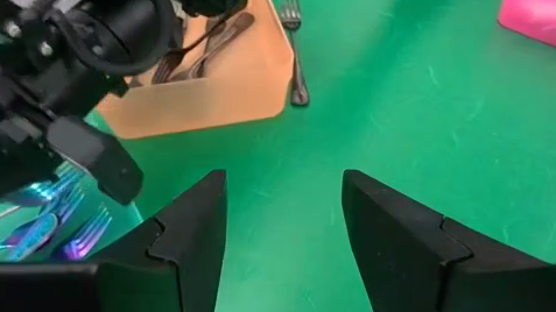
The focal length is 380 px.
1. Is the tool tip left of the blue fork near (92, 233)? Answer yes or no.
no
2. Tell me the horizontal and vertical moves to align the end effector with the dark grey metal fork near (289, 13). Measure in centimeters. No need to be exact.
right 4 cm, then up 2 cm
3. Measured only along the gripper's pointing direction, how far away from the fingertips is the dark grey metal fork near (289, 13) in centimeters? No need to be exact.
41 cm
4. After going 32 cm forward, am I still short of the blue fork near (92, 233)? Answer yes or no.
no
